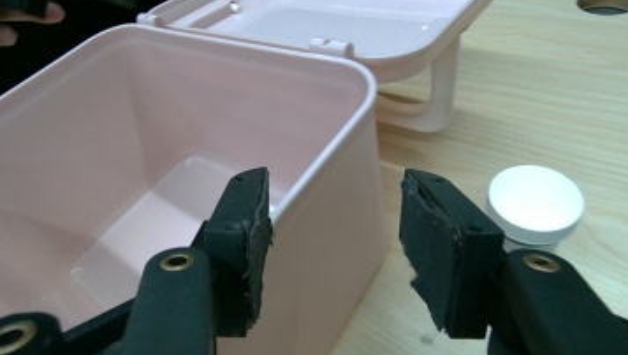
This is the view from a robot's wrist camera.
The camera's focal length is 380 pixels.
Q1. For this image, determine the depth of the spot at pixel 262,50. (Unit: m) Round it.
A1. 0.19

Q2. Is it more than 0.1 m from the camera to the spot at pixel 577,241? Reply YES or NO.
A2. YES

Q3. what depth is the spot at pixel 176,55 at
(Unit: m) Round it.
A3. 0.25

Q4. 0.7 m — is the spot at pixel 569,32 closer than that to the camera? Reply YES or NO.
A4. YES

